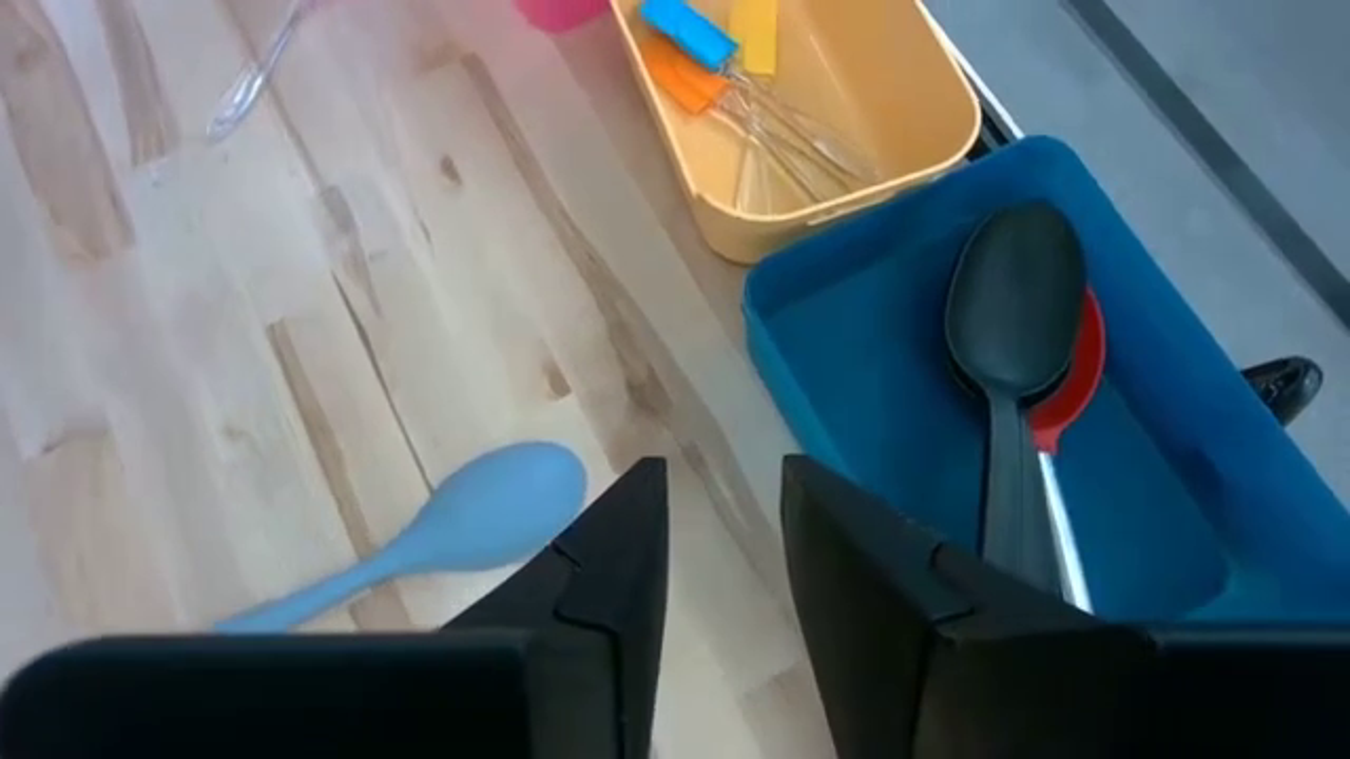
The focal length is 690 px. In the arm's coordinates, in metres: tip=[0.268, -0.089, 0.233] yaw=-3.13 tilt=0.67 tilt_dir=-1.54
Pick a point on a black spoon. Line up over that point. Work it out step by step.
Black spoon: at (1013, 317)
Going straight down, the gripper lands at: (700, 564)
Error right in the picture ≈ 0.156 m
Error up in the picture ≈ 0.116 m
Picture right, in the arm's axes = (cos(yaw), sin(yaw)) = (cos(-3.13), sin(-3.13)) = (-1.000, -0.012)
Picture up, in the arm's axes = (-sin(yaw), cos(yaw)) = (0.012, -1.000)
Move = error right × picture right + error up × picture up = 0.156 × (-1.000, -0.012) + 0.116 × (0.012, -1.000) = (-0.155, -0.118) m
New position = tip + move = (0.268, -0.089) + (-0.155, -0.118) = (0.113, -0.207) m
Length of the move = √((-0.155)² + (-0.118)²) = 0.195 m
Lined up before the move (within 0.02 m)? 0.195 ≥ 0.02, so no
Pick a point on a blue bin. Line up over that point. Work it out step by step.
Blue bin: at (886, 401)
Going straight down, the gripper lands at: (700, 564)
Error right in the picture ≈ 0.100 m
Error up in the picture ≈ 0.084 m
Picture right, in the arm's axes = (cos(yaw), sin(yaw)) = (cos(-3.13), sin(-3.13)) = (-1.000, -0.012)
Picture up, in the arm's axes = (-sin(yaw), cos(yaw)) = (0.012, -1.000)
Move = error right × picture right + error up × picture up = 0.100 × (-1.000, -0.012) + 0.084 × (0.012, -1.000) = (-0.099, -0.085) m
New position = tip + move = (0.268, -0.089) + (-0.099, -0.085) = (0.169, -0.174) m
Length of the move = √((-0.099)² + (-0.085)²) = 0.130 m
Lined up before the move (within 0.02 m)? 0.130 ≥ 0.02, so no
